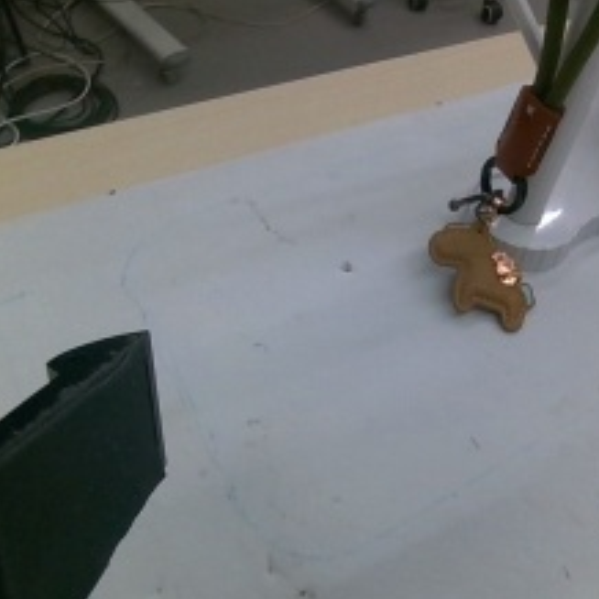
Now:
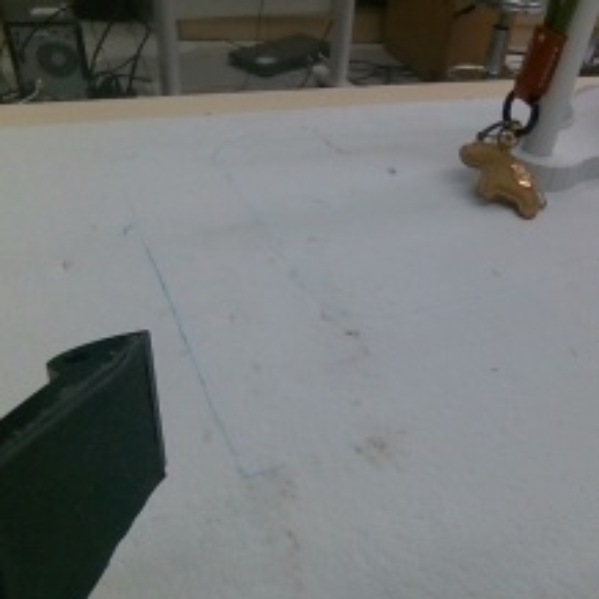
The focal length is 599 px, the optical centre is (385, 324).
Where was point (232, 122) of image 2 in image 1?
[144, 203]
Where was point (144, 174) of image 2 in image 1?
[37, 328]
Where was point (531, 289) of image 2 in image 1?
[517, 464]
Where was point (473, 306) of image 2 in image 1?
[450, 509]
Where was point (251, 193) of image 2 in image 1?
[174, 342]
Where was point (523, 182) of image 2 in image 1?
[507, 279]
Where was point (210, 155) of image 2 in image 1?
[119, 275]
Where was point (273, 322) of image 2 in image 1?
[211, 587]
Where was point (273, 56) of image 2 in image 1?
out of view
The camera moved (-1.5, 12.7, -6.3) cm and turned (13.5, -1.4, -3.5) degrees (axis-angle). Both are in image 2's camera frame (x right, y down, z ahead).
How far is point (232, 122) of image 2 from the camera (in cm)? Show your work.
In image 1: (144, 203)
Lens distortion: small
Corrected for the turn = (144, 203) rotated by (-13.5, 1.4, 3.5) degrees = (169, 333)
Parallax in y = 333 - 122 = 211 px
Pixels from centre = 333 - 324 = 9 px
Depth = (focal length × move down - pixels from centre × move ahead) / parallax = (599 × 12.7 - 9 × (-6.3)) / 211 = (7607.3 - (-56.7)) / 211 = 7664 / 211 = 36.3 cm
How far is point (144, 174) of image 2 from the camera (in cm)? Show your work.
In image 1: (37, 328)
Lens distortion: small
Corrected for the turn = (37, 328) rotated by (-13.5, 1.4, 3.5) degrees = (44, 449)
Parallax in y = 449 - 174 = 275 px
Pixels from centre = 449 - 324 = 125 px
Depth = (focal length × move down - pixels from centre × move ahead) / parallax = (599 × 12.7 - 125 × (-6.3)) / 275 = (7607.3 - (-787.5)) / 275 = 8394.8 / 275 = 30.5 cm
